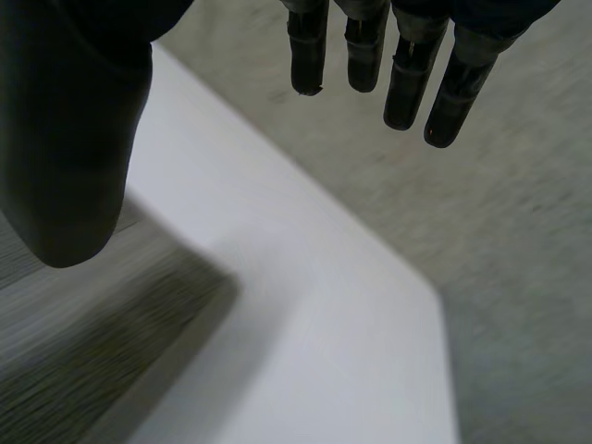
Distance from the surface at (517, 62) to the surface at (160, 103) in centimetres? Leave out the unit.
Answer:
50.7
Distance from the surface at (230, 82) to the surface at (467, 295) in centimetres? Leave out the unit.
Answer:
56.1
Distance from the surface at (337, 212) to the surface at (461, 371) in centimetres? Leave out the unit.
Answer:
39.0
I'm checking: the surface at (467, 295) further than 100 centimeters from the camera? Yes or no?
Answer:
No.
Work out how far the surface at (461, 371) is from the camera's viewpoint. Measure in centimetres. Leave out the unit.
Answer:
68.5
